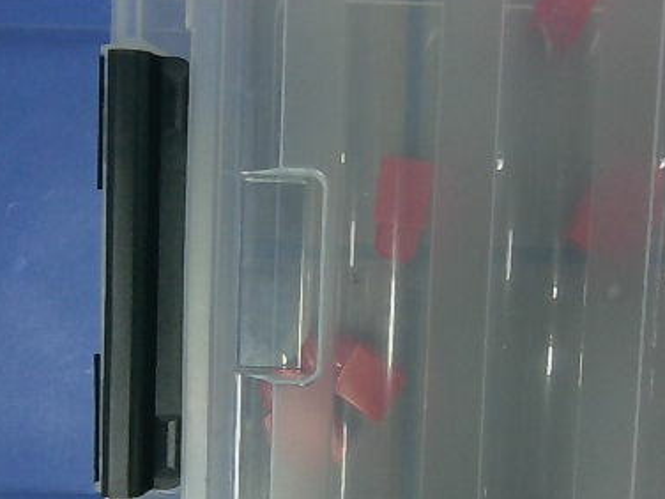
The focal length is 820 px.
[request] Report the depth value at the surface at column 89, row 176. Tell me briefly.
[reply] 19.2 inches, roughly.
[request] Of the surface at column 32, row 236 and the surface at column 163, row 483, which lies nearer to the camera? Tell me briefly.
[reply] The closer one is the surface at column 163, row 483.
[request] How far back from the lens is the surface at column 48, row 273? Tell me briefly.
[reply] Roughly 19.4 inches.
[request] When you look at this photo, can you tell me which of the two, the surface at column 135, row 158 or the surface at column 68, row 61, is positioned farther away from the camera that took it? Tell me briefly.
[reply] Farther: the surface at column 68, row 61
